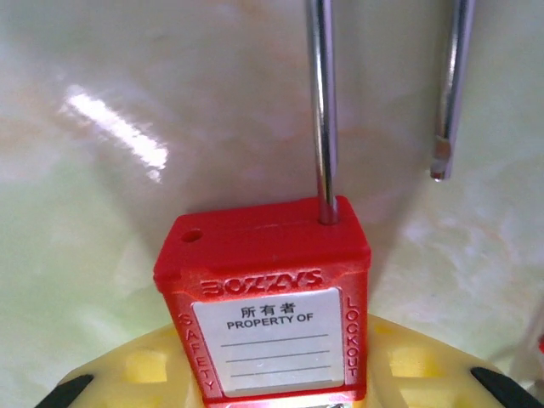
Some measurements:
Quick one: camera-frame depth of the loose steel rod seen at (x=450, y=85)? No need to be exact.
0.06 m
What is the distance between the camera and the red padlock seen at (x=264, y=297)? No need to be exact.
0.06 m
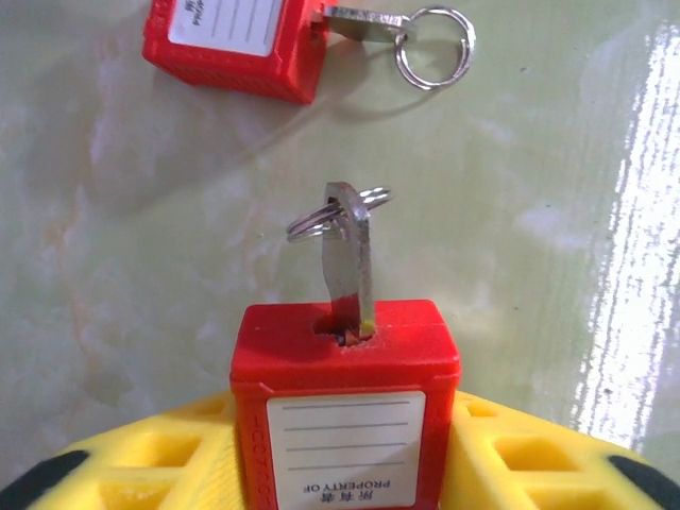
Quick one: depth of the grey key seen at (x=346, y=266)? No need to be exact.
0.07 m
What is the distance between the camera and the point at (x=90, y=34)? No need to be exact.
0.14 m
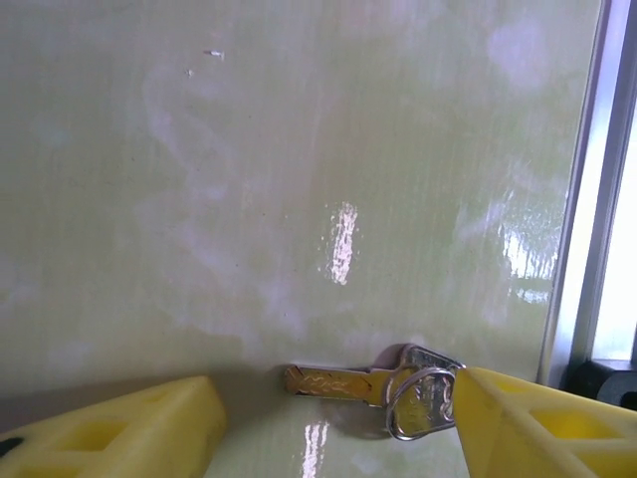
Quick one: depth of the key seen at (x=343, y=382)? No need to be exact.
0.10 m
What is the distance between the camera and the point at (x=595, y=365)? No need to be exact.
0.13 m
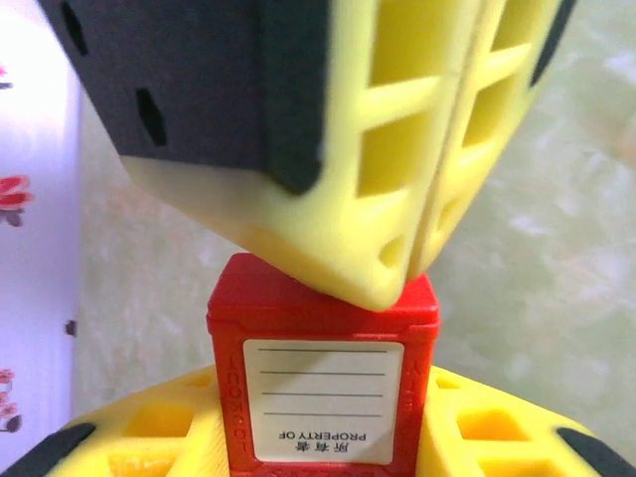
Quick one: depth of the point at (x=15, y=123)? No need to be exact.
0.53 m
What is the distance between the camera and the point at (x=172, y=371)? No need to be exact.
0.43 m
